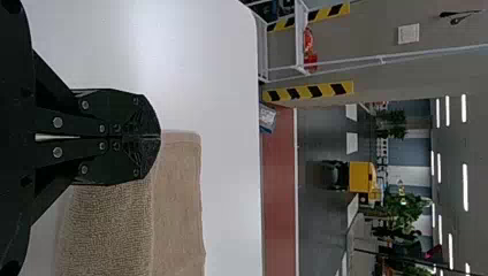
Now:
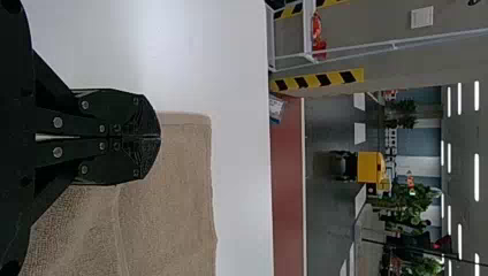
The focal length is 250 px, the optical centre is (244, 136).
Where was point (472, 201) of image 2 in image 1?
[461, 211]
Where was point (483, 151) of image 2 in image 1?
[471, 161]
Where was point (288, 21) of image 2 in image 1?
[280, 34]
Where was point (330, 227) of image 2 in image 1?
[323, 236]
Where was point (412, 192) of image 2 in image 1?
[403, 202]
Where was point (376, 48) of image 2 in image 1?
[366, 62]
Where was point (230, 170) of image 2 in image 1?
[219, 184]
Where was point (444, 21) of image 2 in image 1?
[430, 38]
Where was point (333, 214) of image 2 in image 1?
[325, 223]
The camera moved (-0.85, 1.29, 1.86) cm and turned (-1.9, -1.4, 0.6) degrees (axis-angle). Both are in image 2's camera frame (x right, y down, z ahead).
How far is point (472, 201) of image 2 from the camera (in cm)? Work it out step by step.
Same point in image 1: (461, 211)
Lens distortion: small
Corrected for the turn = (461, 211) rotated by (1.9, 1.4, -0.6) degrees = (471, 201)
Disparity in x = 471 - 472 = -1 px, too small to triangulate
Estimated depth ~ 691.1 cm
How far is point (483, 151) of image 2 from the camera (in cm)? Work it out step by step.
Same point in image 1: (471, 161)
Lens distortion: small
Corrected for the turn = (471, 161) rotated by (1.9, 1.4, -0.6) degrees = (482, 151)
Disparity in x = 482 - 483 = -1 px, too small to triangulate
Estimated depth ~ 609.5 cm
